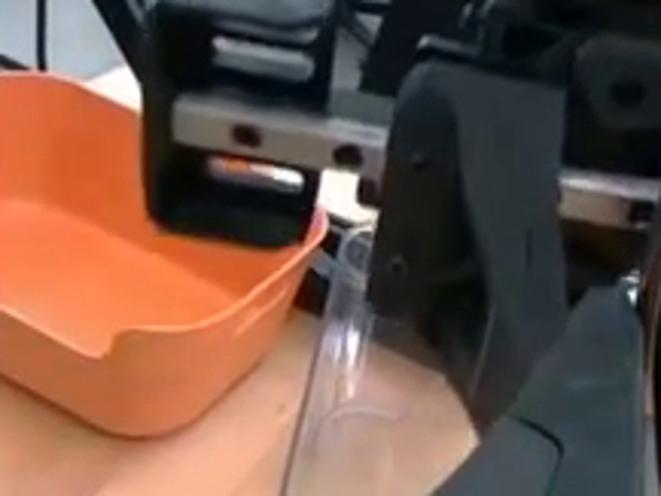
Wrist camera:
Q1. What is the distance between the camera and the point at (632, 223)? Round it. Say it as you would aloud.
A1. nineteen centimetres

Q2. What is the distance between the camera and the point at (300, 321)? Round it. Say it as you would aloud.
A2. fifty-seven centimetres

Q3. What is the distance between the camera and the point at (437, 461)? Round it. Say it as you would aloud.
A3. fifty centimetres

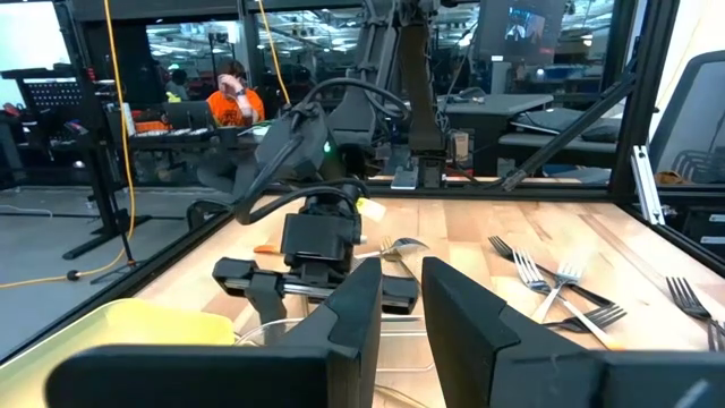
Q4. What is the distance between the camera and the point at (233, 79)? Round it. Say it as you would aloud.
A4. two hundred forty-one centimetres

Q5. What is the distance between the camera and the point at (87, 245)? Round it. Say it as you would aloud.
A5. two hundred eighty-three centimetres

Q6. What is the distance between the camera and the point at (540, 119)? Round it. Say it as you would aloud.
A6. one hundred ten centimetres

